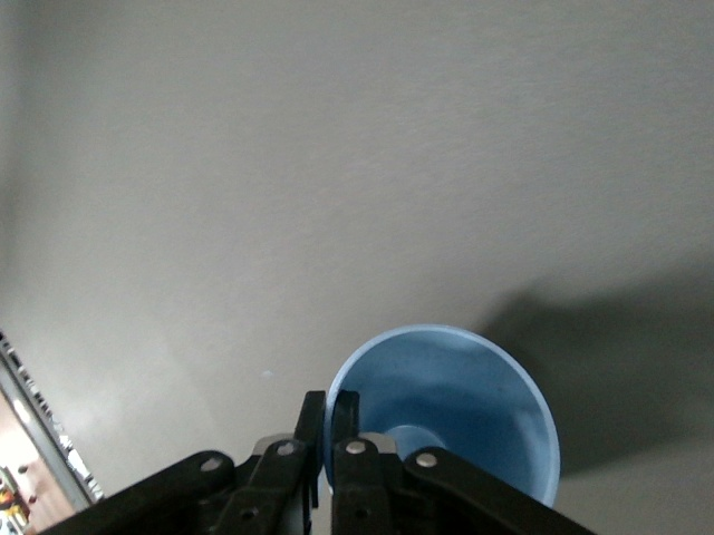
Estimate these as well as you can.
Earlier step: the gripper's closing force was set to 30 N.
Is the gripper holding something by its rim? Yes, its black fingers are pinching the rim of a cup.
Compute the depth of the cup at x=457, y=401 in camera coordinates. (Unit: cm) 18.3
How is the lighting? The lighting is rather dim and uneven, with a dark shadow on the right.
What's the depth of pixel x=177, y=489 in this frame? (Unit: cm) 10.2
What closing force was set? The closing force was set to 30 N.
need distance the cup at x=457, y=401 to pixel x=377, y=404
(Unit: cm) 3.5
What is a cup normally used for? Holding drinks
